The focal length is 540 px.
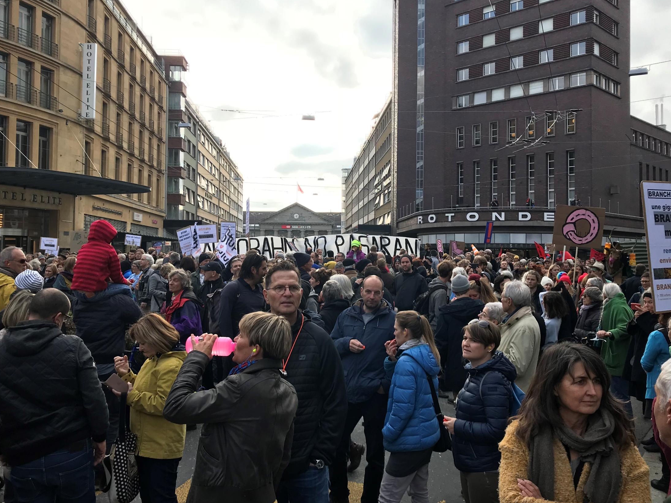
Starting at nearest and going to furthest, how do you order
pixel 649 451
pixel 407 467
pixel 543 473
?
pixel 543 473 → pixel 407 467 → pixel 649 451

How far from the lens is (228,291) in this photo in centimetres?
565

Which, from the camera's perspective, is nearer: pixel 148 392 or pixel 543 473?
pixel 543 473

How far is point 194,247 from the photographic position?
14.6m

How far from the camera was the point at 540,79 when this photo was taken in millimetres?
45623

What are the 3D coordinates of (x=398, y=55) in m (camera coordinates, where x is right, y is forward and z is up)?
(6.18, 52.86, 19.36)

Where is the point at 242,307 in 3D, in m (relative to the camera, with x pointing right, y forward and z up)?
(-0.98, 5.70, -0.59)

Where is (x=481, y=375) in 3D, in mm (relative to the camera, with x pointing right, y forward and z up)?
(973, 3636, -824)

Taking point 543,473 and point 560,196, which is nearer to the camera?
point 543,473

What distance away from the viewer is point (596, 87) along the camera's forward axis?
43487mm

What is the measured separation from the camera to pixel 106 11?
3485 centimetres

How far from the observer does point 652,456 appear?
6.22m

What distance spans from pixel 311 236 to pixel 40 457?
17.1 metres

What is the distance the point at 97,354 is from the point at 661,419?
4.37 m

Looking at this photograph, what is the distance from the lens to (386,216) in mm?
63693

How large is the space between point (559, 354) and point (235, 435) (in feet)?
5.23

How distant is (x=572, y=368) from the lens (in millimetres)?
2431

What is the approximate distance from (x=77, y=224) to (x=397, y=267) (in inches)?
943

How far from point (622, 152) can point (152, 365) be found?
49637 millimetres

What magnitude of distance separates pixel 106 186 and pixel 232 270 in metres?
23.4

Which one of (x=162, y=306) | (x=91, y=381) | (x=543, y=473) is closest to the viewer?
(x=543, y=473)

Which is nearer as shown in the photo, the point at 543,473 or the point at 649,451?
the point at 543,473

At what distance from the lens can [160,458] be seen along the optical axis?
3.67 meters
